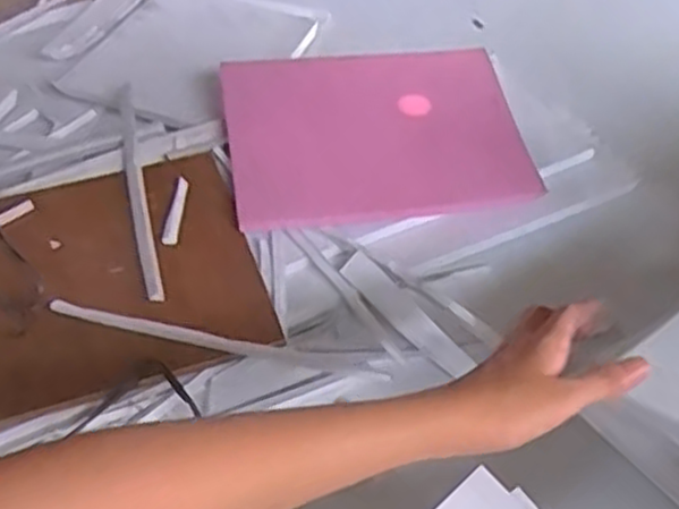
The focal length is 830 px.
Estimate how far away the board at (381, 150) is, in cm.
77.2
